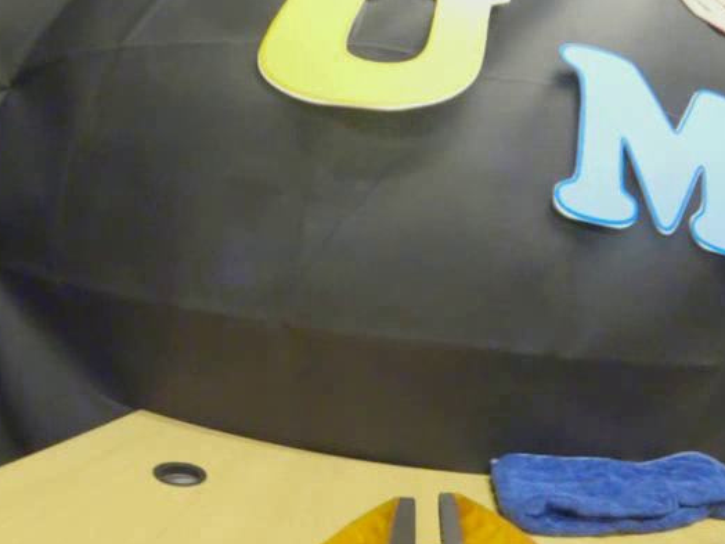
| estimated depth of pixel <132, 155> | 56.3 centimetres |
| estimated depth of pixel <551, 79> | 53.2 centimetres |
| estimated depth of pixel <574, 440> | 48.0 centimetres |
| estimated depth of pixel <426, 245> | 52.9 centimetres |
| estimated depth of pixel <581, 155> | 51.3 centimetres |
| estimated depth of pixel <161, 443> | 46.5 centimetres |
